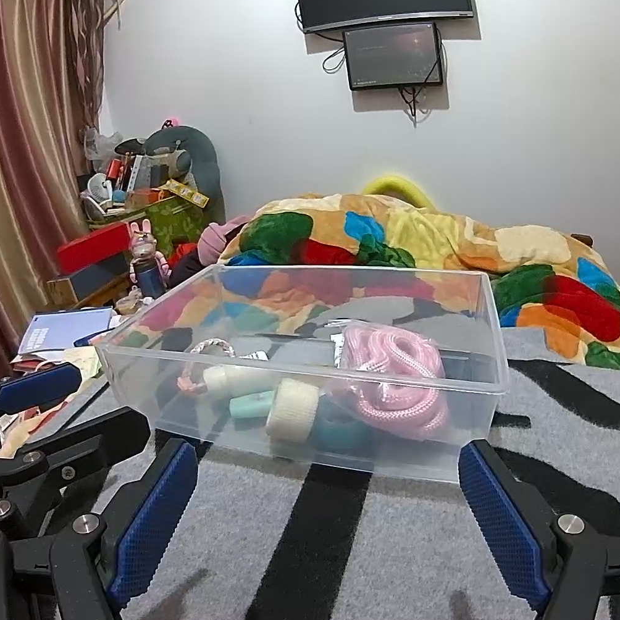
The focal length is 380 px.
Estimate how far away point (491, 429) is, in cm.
23.1
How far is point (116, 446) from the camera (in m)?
0.12
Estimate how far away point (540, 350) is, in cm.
37.7
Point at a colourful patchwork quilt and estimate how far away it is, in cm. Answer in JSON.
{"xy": [426, 258], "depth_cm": 81.4}
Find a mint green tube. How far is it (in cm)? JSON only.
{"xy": [250, 404], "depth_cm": 21.3}
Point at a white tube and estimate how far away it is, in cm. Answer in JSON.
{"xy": [234, 378], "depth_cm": 20.4}
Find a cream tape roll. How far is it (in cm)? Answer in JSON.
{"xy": [293, 409], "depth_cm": 20.3}
